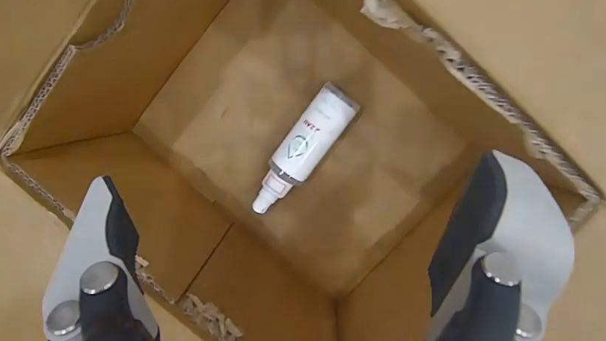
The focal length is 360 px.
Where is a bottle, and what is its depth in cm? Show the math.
Pixel: (330, 112)
Edge pixels: (256, 211), (344, 93)
Size in the image = √((344 − 256)² + (211 − 93)²) = 147 px
Physical size ≈ 14.0 cm
Distance from the camera = focal length × physical size / size in the image = 360 × 14.0 / 147 = 34.3 cm
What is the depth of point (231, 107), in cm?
36.0
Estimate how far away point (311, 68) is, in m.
0.352
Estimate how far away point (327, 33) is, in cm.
34.7
